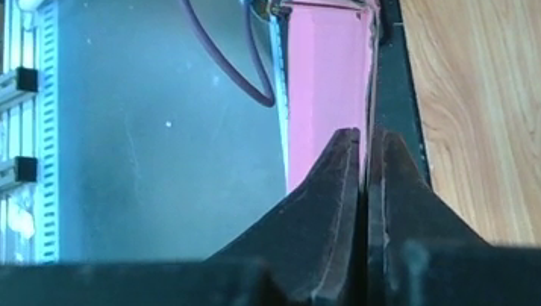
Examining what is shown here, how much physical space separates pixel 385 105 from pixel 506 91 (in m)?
0.098

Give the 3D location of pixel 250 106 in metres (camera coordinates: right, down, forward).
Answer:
(-0.016, -0.042, 0.583)

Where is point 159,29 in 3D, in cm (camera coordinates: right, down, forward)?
(-11.2, -12.9, 68.4)

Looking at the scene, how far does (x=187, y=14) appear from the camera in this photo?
0.652 m

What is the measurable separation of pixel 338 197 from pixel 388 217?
0.038 feet

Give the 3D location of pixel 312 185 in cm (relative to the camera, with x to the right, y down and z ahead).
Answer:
(0.7, 0.5, 10.7)

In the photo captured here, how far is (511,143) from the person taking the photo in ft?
1.381

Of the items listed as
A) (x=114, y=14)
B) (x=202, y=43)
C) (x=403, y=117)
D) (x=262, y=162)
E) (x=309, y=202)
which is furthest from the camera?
(x=114, y=14)

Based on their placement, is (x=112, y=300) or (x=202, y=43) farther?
(x=202, y=43)

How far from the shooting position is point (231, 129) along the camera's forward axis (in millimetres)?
599

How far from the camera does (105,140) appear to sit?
73.2cm

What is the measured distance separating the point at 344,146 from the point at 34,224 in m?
0.737

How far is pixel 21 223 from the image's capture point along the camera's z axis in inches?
32.34

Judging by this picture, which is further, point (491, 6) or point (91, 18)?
point (91, 18)

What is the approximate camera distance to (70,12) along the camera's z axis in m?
0.806

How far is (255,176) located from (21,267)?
0.537 meters

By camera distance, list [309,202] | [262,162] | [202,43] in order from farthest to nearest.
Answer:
[202,43] > [262,162] > [309,202]

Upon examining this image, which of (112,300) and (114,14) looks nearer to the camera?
(112,300)

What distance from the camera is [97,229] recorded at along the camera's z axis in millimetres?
725

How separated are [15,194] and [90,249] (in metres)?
0.165

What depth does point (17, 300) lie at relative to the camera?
0.119 ft

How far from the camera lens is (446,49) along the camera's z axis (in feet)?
1.503

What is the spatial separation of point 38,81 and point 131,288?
84.8 centimetres
